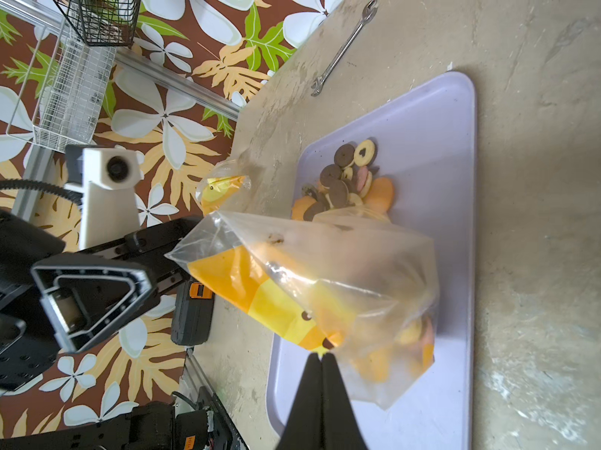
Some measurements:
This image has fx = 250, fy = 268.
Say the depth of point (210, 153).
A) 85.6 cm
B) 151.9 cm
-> A)
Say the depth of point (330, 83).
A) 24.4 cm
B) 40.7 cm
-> B)
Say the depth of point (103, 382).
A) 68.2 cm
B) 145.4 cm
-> A)
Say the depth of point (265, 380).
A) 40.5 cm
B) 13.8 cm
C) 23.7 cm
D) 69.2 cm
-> A)
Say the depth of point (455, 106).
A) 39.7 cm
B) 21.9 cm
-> B)
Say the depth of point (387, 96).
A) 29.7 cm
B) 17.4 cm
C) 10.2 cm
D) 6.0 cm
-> A)
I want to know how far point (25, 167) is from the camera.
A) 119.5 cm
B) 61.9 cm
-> B)
